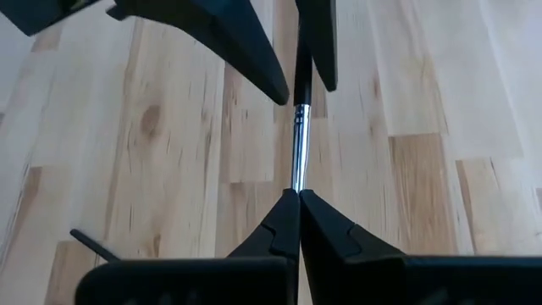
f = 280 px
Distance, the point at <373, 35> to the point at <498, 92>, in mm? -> ~106 millimeters.
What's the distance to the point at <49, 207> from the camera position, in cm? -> ~22.8 centimeters.
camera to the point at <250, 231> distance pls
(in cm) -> ~20.0 centimeters.
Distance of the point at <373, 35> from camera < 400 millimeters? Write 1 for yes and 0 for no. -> 1
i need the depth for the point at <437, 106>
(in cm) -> ~21.0 centimeters.
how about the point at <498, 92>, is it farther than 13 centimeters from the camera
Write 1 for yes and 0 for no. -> 1
